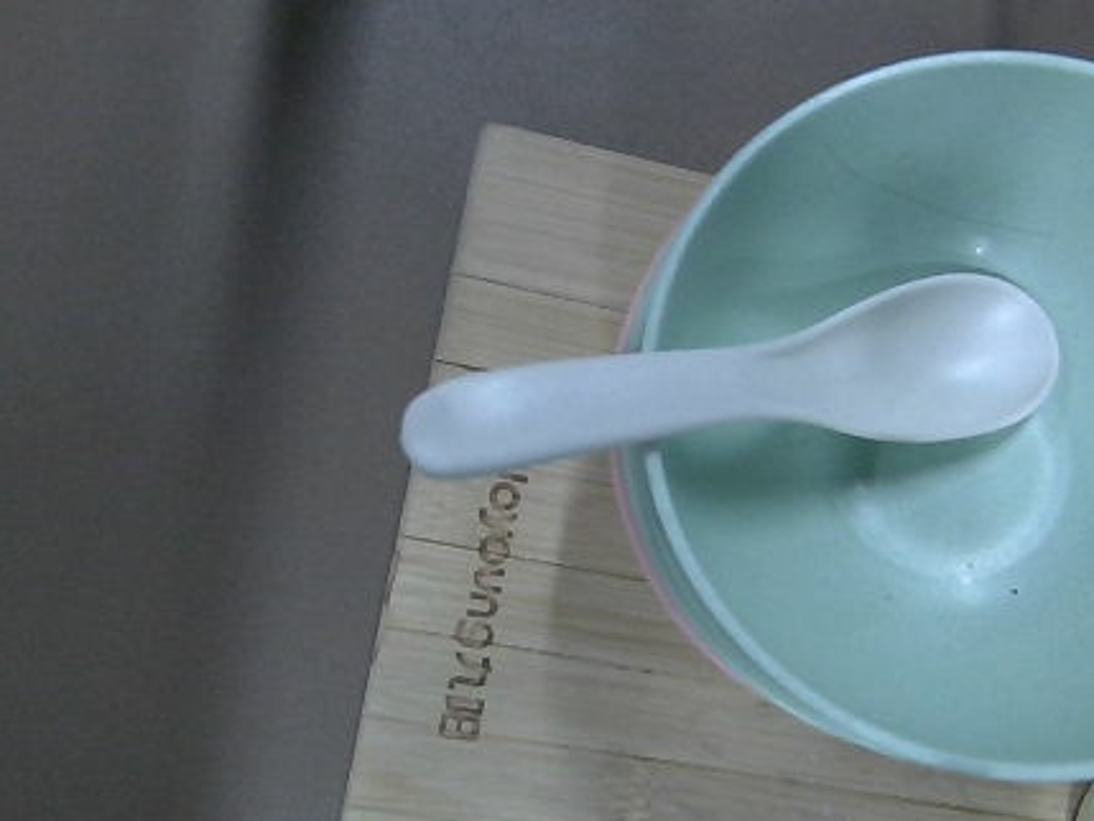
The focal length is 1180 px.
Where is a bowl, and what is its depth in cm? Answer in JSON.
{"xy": [1074, 595], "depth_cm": 24.8}
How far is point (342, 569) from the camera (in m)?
0.300
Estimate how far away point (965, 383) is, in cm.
25.4
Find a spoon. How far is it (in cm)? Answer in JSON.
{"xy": [949, 358], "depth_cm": 25.5}
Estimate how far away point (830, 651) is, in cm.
23.8
